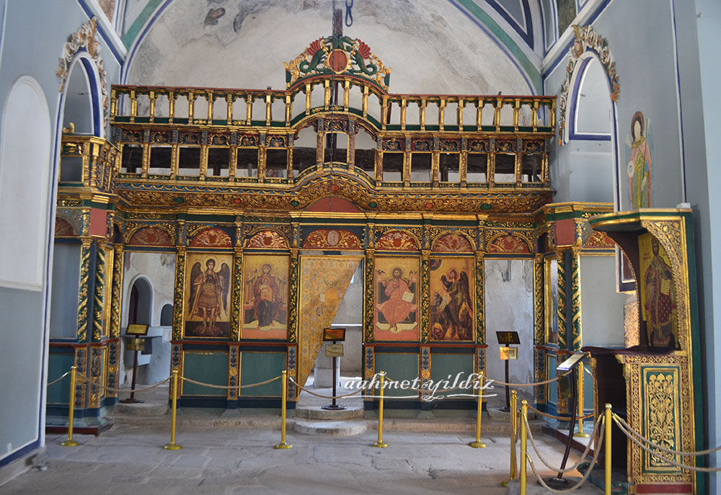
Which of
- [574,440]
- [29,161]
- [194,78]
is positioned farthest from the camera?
[194,78]

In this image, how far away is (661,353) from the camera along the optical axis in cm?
600

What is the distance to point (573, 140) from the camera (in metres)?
9.98

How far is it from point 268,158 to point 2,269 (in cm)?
613

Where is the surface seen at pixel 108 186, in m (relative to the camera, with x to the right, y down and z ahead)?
(-4.02, -0.97, 9.88)

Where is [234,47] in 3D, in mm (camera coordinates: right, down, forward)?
(-2804, -4450, 13805)

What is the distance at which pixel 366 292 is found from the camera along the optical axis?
11.0 m

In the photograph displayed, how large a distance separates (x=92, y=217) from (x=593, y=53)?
7703 mm

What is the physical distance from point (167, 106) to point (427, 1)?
6026 mm

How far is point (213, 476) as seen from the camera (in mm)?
7180

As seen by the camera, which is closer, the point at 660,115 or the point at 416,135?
the point at 660,115

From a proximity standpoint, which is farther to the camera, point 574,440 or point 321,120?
point 321,120

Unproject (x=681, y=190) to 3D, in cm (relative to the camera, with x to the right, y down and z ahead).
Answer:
(328, -58, 633)

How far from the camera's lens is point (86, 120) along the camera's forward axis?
9.75 m

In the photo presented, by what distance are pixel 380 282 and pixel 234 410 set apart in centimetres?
337

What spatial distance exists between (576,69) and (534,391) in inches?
213

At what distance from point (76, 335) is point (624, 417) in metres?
7.67

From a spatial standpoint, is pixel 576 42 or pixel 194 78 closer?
pixel 576 42

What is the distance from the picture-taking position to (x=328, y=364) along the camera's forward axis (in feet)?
49.9

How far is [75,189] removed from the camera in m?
9.32

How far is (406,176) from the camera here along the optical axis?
10.8m

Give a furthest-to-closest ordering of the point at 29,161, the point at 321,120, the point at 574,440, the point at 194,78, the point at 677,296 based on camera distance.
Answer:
the point at 194,78 > the point at 321,120 > the point at 574,440 > the point at 29,161 > the point at 677,296

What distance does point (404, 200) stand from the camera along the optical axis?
1079 cm
